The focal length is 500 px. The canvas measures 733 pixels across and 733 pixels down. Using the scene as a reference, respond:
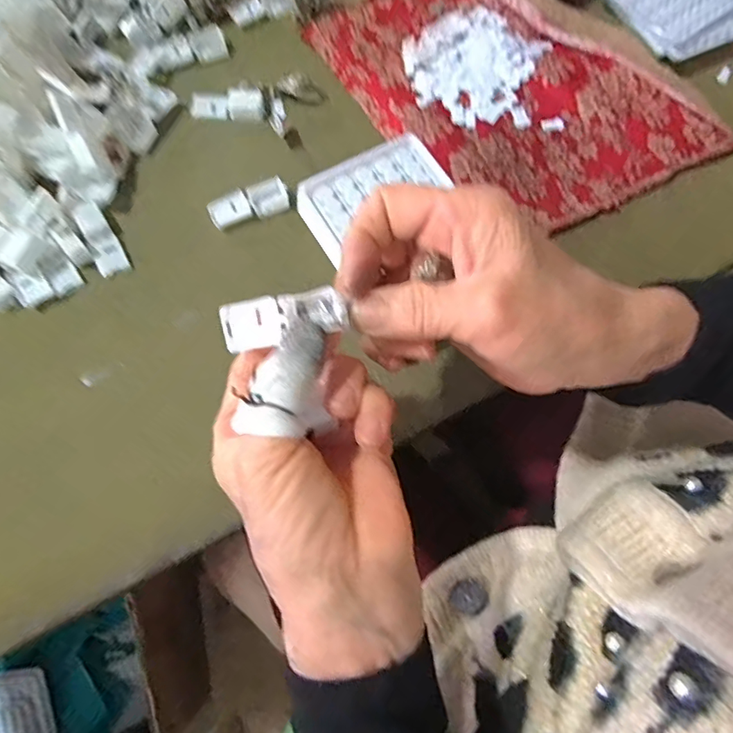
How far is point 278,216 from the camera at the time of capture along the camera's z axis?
36.2cm

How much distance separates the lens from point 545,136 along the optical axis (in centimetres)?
38.5

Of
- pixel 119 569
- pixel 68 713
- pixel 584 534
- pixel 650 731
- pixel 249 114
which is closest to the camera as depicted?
pixel 650 731

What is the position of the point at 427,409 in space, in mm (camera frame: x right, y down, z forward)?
(39, 28, 321)

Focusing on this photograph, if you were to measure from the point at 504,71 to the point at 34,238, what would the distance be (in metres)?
0.371

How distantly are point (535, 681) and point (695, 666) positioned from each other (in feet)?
0.319

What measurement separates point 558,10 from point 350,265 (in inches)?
14.53

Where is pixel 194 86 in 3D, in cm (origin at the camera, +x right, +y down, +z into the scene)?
(-14.0, -22.8, 40.5)

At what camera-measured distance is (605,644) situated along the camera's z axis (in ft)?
0.733

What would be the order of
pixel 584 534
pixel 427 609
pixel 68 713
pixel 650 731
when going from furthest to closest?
pixel 68 713
pixel 427 609
pixel 584 534
pixel 650 731

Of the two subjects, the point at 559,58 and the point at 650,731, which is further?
the point at 559,58

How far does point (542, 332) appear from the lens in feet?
0.593

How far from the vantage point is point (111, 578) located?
0.907ft

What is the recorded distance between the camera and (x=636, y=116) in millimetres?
388

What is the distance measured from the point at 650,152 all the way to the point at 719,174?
0.194ft

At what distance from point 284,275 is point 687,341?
0.247 meters

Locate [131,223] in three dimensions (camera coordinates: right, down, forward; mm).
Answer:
(-167, -102, 355)

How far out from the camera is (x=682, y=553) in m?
0.219

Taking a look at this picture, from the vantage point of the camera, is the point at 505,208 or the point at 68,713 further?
the point at 68,713

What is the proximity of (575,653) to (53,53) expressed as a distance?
1.691 feet

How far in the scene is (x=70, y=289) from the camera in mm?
332

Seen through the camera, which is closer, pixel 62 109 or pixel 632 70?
pixel 62 109

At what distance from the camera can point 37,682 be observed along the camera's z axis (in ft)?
2.376
